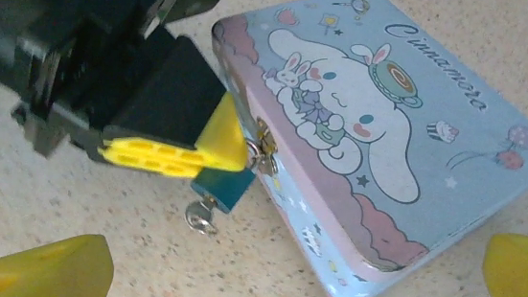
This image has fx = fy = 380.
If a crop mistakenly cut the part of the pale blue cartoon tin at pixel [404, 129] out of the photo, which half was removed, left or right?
Right
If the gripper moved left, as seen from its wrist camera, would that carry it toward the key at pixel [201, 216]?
Yes
